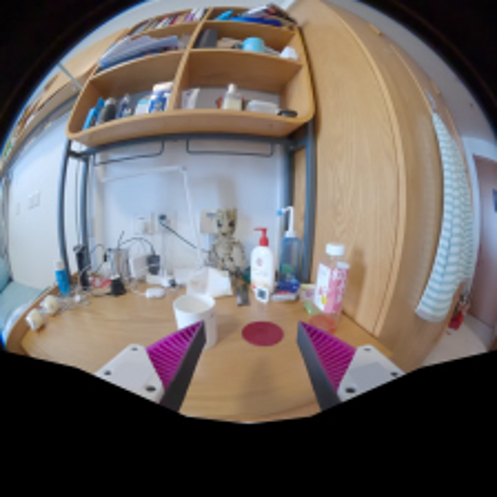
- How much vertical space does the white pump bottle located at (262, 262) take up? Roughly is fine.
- About 131 mm
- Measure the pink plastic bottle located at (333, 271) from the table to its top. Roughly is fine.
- About 186 mm
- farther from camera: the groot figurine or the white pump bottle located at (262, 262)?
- The groot figurine
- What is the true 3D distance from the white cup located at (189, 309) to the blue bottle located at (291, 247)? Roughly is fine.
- About 425 mm
